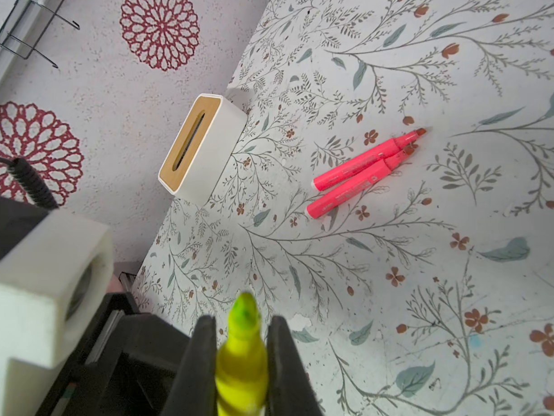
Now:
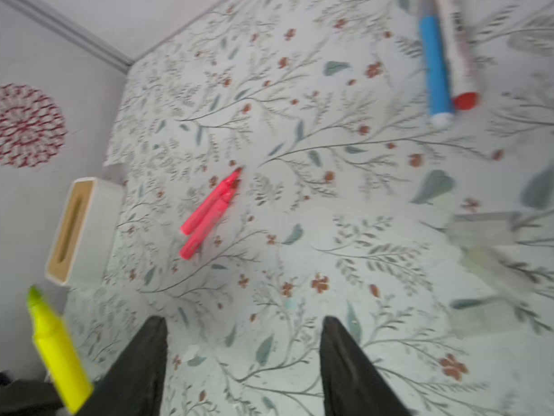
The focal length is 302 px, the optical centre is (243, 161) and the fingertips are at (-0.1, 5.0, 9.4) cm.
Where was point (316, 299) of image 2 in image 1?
[538, 360]
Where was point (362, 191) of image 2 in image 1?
out of view
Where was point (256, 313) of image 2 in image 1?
[410, 327]
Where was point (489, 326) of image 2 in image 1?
out of view
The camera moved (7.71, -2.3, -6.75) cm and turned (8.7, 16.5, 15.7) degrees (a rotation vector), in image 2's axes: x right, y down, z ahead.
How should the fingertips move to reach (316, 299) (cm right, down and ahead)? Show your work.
Same point in image 1: (538, 360)
Lens distortion: small
Corrected for the turn = (538, 360) rotated by (-8.7, -16.5, -15.7) degrees = (458, 309)
Disparity in x = 458 - 316 = 142 px
Pixels from centre = 458 - 243 = 215 px
Depth = (focal length · move right - pixels from centre · move ahead) / disparity = (302 · 7.71 - 215 · (-6.75)) / 142 = (2328.42 - (-1451.25)) / 142 = 3779.67 / 142 = 26.6 cm
Right of the camera ≈ 6.5 cm
Down from the camera ≈ 11.4 cm
From the fingertips = (right, down, depth) - fingertips = (6.5, 11.4, 26.6) - (-0.1, 5.0, 9.4) = (6.6, 6.4, 17.2) cm
Would closing now pinch that exact spot? no
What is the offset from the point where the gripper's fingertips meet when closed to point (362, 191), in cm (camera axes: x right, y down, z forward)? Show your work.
Same point in image 1: out of view, so can't triangulate
Estimated depth ≈ 27.5 cm
Right of the camera = (x - centre x) · depth / focal length = (362 - 243) · 27.5 / 302 = 10.8 cm
Down from the camera = (y - centre y) · depth / focal length = (191 - 161) · 27.5 / 302 = 2.7 cm
From the fingertips = (right, down, depth) - fingertips = (10.8, 2.7, 27.5) - (-0.1, 5.0, 9.4) = (10.9, -2.3, 18.1) cm
Would closing now pinch that exact spot? no
